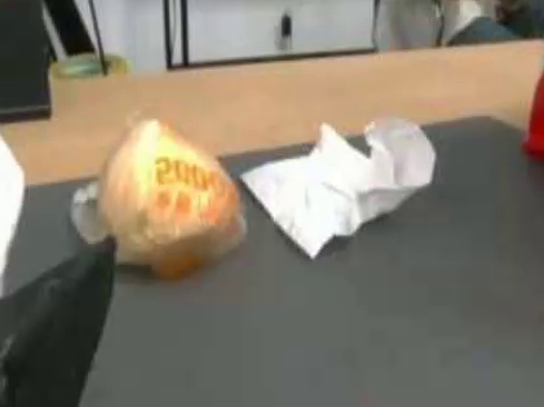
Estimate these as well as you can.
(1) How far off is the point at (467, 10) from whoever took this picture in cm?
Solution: The depth of the point at (467, 10) is 217.1 centimetres.
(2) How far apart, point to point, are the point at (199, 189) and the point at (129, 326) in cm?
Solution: The point at (199, 189) and the point at (129, 326) sit about 7.4 centimetres from each other.
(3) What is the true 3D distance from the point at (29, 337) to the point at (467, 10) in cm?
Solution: The estimated distance from the point at (467, 10) to the point at (29, 337) is 225.2 centimetres.
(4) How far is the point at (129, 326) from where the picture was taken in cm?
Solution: The camera is separated from the point at (129, 326) by 33.6 centimetres.
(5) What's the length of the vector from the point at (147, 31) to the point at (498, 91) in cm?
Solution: The real-world distance between the point at (147, 31) and the point at (498, 91) is approximately 243.4 centimetres.
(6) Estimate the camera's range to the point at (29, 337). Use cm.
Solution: From the viewpoint of this photo, the point at (29, 337) is 9.4 centimetres away.
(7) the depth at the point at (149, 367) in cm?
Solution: By my estimate, the point at (149, 367) is 30.9 centimetres from the camera.
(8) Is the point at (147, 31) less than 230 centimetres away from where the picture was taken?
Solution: no
